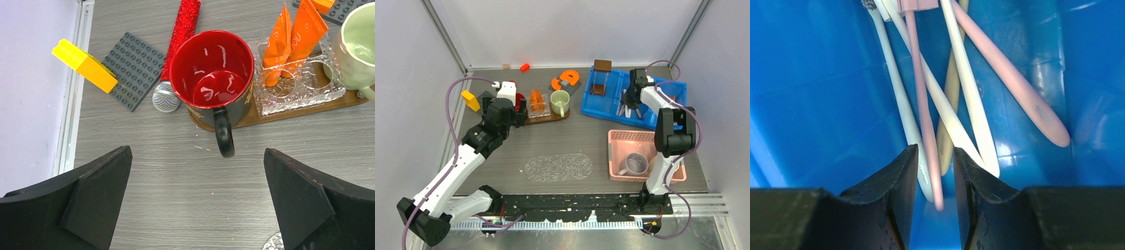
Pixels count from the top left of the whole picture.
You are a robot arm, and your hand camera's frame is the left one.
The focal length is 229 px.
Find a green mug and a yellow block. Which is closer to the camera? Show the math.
Green mug: at (373, 41), depth ≈ 32.6 cm
Yellow block: at (85, 65), depth ≈ 36.9 cm
Comparison: 32.6 < 36.9
Closer: green mug
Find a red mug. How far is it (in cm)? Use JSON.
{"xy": [212, 70], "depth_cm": 37.1}
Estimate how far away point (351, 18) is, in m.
0.287
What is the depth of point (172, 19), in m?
0.475
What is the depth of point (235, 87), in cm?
37.8
